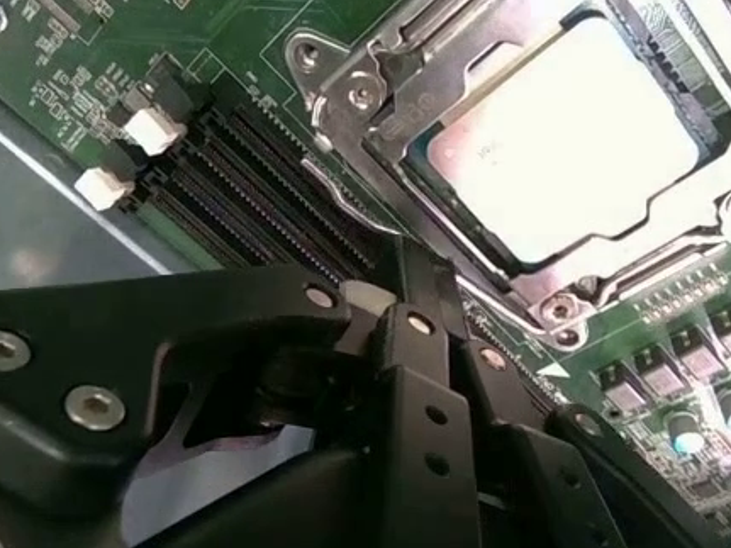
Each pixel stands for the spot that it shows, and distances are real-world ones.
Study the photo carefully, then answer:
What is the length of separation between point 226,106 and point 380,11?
40 millimetres

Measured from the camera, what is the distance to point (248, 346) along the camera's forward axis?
101 mm

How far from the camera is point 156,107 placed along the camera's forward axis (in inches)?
5.48

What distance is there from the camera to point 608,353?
0.178 meters

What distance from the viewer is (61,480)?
0.065 m

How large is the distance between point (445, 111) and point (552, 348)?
75 millimetres

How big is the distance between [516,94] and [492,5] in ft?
0.056

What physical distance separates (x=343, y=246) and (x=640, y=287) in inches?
2.82

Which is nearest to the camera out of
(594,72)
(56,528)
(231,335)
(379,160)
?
(56,528)

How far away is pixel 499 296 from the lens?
170 millimetres

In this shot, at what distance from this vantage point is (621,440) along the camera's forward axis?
116 mm

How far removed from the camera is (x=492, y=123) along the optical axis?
0.137 m

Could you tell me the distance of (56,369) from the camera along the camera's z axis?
0.240 ft

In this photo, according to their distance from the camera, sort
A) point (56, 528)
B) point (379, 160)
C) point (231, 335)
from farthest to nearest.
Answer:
point (379, 160), point (231, 335), point (56, 528)

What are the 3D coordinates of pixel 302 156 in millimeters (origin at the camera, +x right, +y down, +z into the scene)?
(-14, -27, 157)

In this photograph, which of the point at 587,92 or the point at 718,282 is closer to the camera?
the point at 587,92

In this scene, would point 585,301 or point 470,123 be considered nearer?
point 470,123

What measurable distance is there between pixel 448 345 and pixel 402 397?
1.38 inches

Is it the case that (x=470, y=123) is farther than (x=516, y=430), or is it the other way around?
(x=470, y=123)

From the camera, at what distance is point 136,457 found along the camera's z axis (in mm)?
69

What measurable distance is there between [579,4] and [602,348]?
90 millimetres

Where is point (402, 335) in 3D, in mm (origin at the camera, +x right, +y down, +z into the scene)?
(6, 10, 114)

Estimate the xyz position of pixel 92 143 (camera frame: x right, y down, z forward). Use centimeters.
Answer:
(-6.6, -3.1, 16.3)
